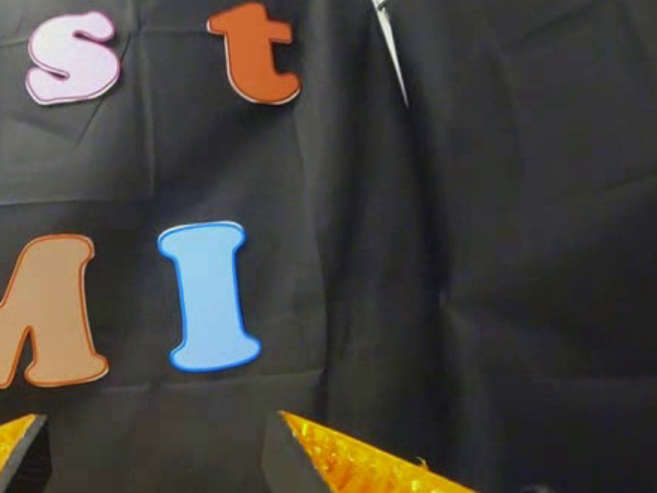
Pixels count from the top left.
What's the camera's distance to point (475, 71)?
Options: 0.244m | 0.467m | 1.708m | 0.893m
0.893m
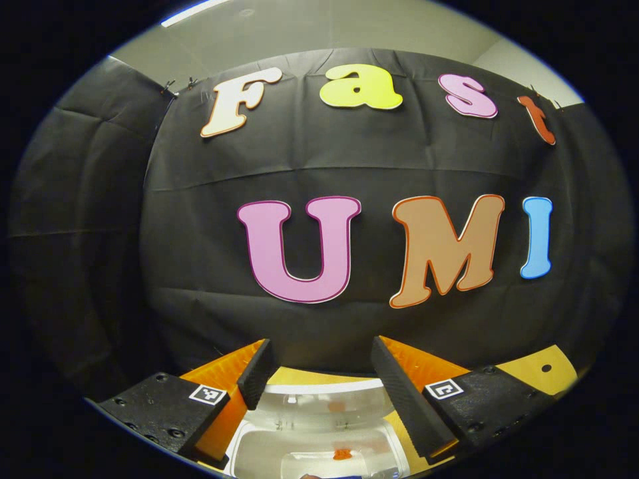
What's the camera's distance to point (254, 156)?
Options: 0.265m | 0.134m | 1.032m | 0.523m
0.523m
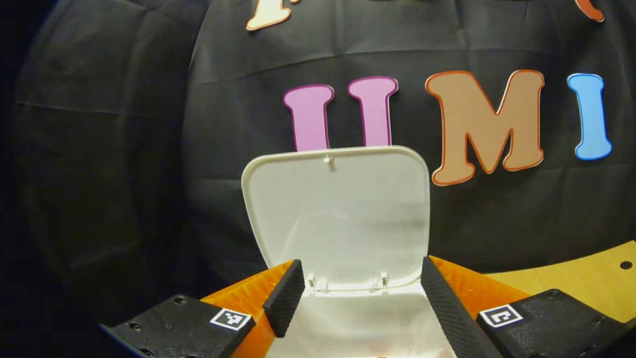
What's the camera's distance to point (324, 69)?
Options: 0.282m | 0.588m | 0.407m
0.588m
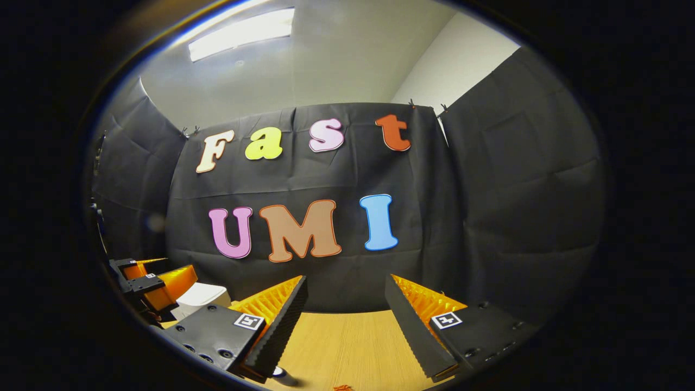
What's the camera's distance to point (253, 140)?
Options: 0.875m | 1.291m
0.875m
